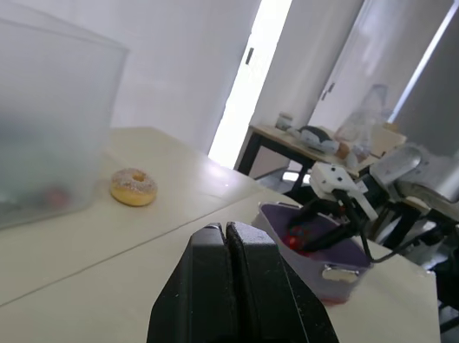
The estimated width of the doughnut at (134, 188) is 0.073m.
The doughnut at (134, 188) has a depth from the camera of 0.525m.
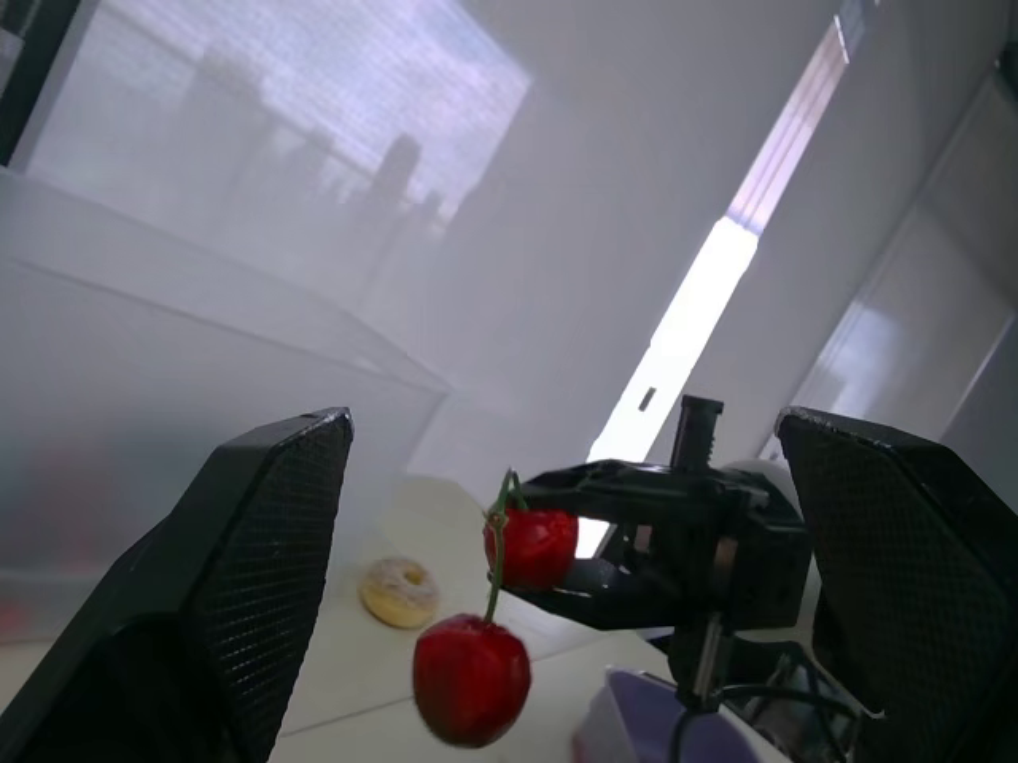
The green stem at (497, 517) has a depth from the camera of 0.188m.
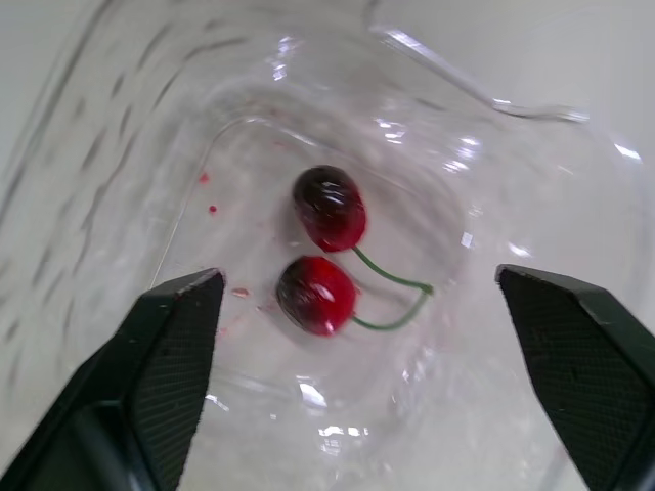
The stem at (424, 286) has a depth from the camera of 0.167m.
